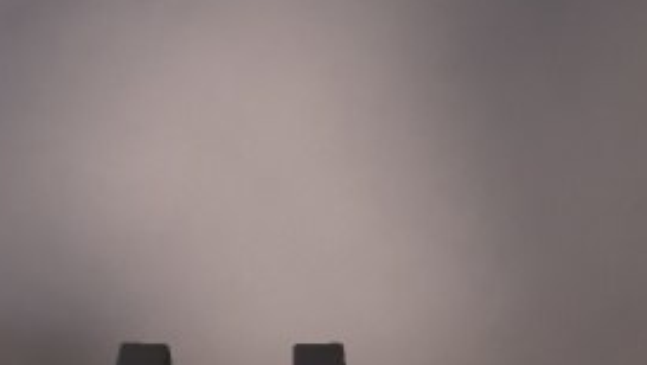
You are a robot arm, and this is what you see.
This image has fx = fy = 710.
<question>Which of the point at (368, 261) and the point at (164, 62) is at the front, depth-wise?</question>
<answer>point at (164, 62)</answer>
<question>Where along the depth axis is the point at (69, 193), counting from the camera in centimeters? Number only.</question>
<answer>34.0</answer>
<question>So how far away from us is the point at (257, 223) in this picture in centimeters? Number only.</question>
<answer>35.9</answer>
